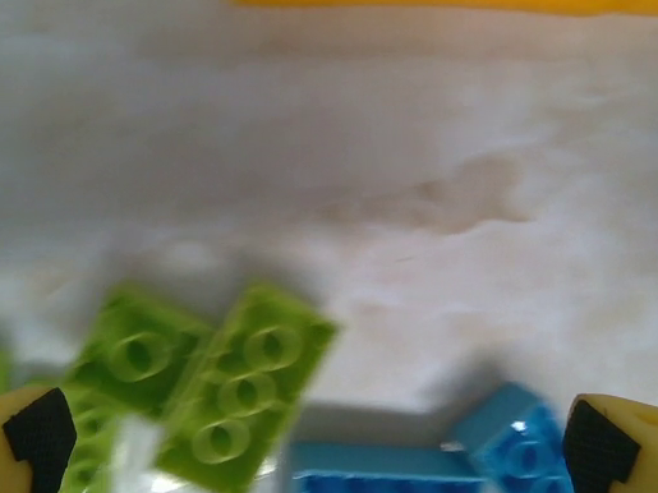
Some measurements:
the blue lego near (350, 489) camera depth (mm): 159
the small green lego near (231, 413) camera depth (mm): 151
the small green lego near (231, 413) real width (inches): 1.3
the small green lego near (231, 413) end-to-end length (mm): 63
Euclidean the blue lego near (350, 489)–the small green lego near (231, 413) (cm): 4.6
